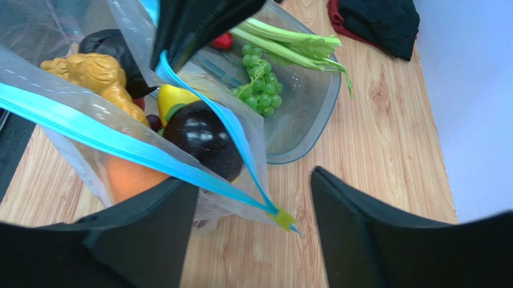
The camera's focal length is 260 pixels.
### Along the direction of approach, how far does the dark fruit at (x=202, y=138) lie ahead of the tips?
1.7 cm.

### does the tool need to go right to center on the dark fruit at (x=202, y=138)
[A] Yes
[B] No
[B]

